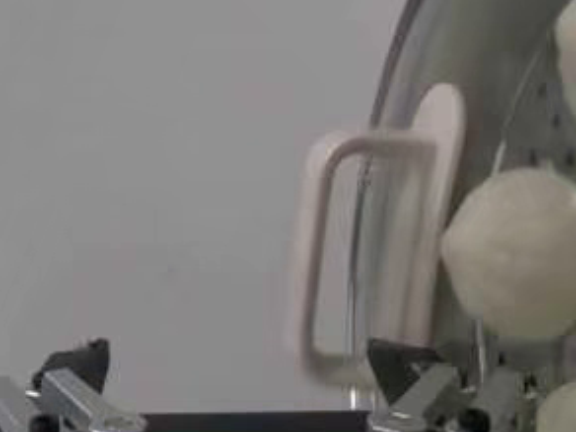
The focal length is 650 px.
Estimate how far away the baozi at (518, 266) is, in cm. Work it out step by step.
True size ≈ 7.7 cm
Edge pixels: (518, 168), (518, 340)
Apparent size = 340 - 168 = 172 px
Distance from the camera = focal length * true size / apparent size = 650 * 7.7 / 172 = 29.1 cm
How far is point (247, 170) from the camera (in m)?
0.53
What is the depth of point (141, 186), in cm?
52.0
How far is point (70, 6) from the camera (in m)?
0.51
